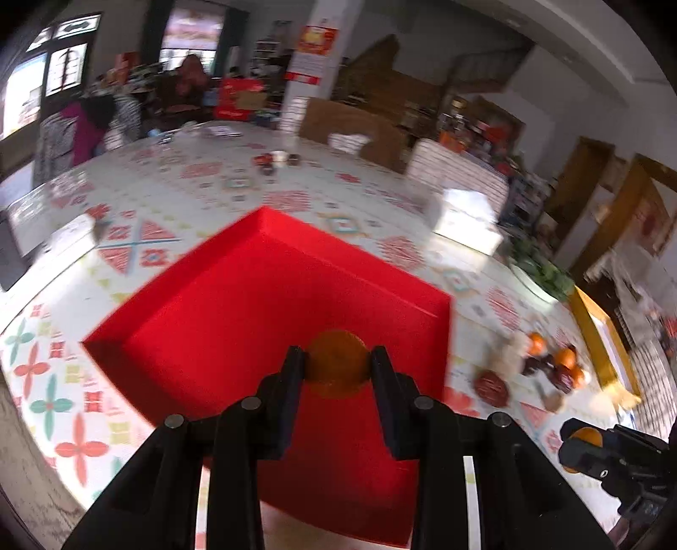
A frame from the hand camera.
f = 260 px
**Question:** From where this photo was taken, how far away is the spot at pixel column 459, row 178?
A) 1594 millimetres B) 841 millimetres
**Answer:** B)

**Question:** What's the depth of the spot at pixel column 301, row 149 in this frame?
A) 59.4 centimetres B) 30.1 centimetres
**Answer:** A)

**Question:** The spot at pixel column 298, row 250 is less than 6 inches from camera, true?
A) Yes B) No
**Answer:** B)

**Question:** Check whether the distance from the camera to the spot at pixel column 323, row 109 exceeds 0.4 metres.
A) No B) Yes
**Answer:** B)

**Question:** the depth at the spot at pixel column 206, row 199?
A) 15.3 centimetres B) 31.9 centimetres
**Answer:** B)

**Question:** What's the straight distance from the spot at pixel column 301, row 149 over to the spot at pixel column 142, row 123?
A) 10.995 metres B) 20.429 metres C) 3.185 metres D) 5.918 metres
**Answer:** C)

